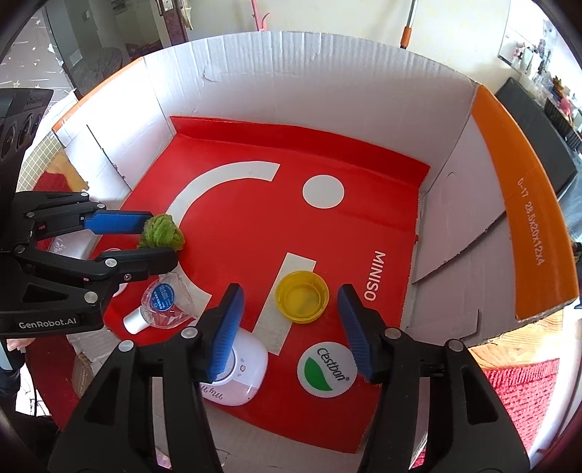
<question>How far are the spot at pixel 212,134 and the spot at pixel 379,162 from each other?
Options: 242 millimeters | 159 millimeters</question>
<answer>159 millimeters</answer>
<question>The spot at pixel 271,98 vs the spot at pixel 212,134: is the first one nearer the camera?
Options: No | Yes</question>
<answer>Yes</answer>
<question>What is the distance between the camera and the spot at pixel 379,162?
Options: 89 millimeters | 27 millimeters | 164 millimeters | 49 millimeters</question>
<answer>164 millimeters</answer>
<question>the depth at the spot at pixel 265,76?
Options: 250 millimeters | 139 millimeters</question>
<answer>139 millimeters</answer>
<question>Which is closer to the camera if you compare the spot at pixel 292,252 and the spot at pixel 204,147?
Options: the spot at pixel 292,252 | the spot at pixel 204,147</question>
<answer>the spot at pixel 292,252</answer>
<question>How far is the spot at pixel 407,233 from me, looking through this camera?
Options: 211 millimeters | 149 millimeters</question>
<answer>149 millimeters</answer>
